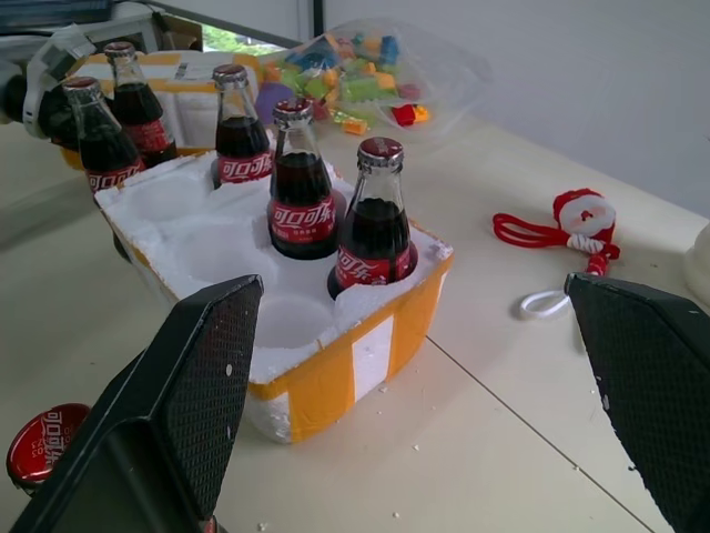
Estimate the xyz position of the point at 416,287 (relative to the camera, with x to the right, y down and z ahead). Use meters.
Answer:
(0.043, 0.014, 0.294)

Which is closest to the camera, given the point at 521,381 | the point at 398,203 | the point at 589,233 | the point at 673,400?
the point at 673,400

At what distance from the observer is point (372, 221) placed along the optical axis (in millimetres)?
281

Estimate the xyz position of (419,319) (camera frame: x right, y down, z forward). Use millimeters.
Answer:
(50, 39, 329)

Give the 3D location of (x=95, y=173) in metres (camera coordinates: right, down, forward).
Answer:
(-0.222, -0.080, 0.376)

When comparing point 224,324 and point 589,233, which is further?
point 589,233

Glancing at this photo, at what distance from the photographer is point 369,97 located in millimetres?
663

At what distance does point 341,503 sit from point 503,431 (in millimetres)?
125

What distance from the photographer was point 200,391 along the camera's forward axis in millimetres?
67

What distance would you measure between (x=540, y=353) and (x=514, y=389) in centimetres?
4.5

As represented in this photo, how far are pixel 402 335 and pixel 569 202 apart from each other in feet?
0.958

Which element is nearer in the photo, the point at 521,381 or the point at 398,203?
the point at 398,203

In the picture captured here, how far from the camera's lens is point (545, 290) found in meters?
0.422

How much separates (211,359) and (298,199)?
0.262 metres

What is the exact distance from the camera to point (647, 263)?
1.491 ft

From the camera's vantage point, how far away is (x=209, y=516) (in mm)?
66

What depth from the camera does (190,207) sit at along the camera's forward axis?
37.9 cm

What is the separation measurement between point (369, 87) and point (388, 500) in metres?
0.577

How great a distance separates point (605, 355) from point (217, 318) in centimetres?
7.6

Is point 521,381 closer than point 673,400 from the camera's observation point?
No

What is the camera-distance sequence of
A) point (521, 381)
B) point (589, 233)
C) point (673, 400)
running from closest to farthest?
point (673, 400)
point (521, 381)
point (589, 233)

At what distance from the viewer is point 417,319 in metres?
0.325

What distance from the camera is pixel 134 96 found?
1.400 ft
